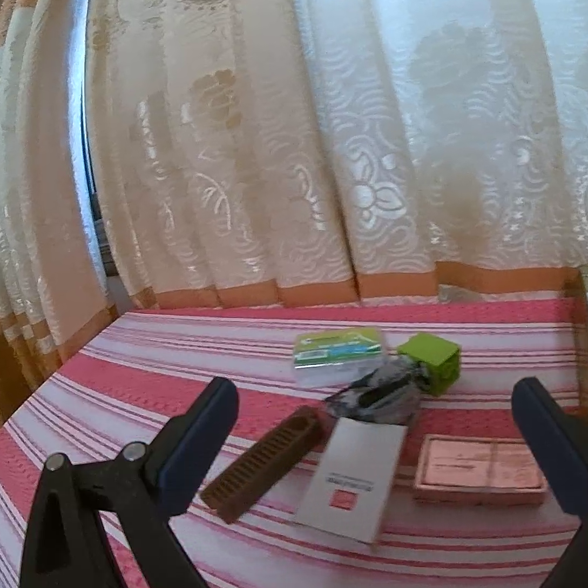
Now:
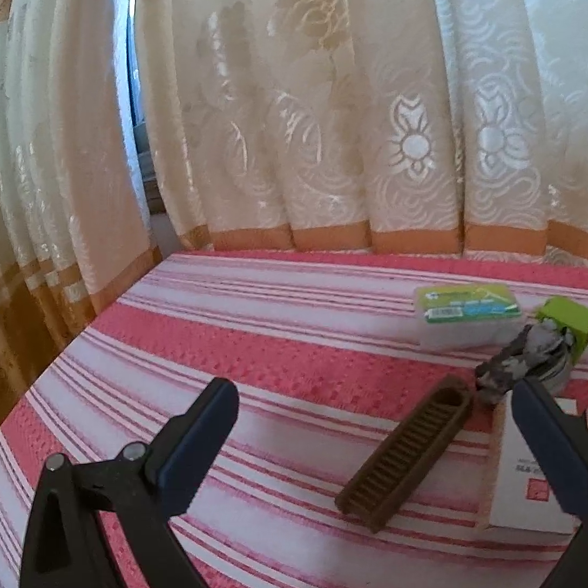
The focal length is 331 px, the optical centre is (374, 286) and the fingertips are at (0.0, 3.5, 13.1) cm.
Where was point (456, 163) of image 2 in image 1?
[340, 220]
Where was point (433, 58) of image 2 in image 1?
[305, 130]
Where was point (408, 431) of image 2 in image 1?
[261, 448]
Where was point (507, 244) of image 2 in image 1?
[398, 289]
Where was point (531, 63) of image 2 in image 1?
[393, 119]
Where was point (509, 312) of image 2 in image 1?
[370, 351]
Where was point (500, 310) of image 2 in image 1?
[362, 350]
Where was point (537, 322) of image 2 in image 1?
[396, 358]
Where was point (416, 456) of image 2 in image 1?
[262, 468]
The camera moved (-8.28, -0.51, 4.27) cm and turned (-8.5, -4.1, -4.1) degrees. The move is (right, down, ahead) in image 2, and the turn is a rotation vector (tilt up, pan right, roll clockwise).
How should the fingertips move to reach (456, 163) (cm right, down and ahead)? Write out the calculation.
Match in image 1: (340, 220)
Lens distortion: too large to triangulate
Depth ≈ 28.4 cm
Right of the camera ≈ 7.6 cm
Down from the camera ≈ -11.4 cm
From the fingertips = (right, down, depth) - fingertips = (7.6, -11.4, 28.4) - (0.0, 3.5, 13.1) = (7.6, -14.9, 15.3) cm
Between the fingers? no
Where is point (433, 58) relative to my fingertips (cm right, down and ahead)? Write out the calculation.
Match in image 1: (305, 130)
Lens distortion: too large to triangulate
Depth ≈ 22.5 cm
Right of the camera ≈ 5.0 cm
Down from the camera ≈ -19.1 cm
From the fingertips = (right, down, depth) - fingertips = (5.0, -19.1, 22.5) - (0.0, 3.5, 13.1) = (5.0, -22.6, 9.4) cm
Between the fingers? no
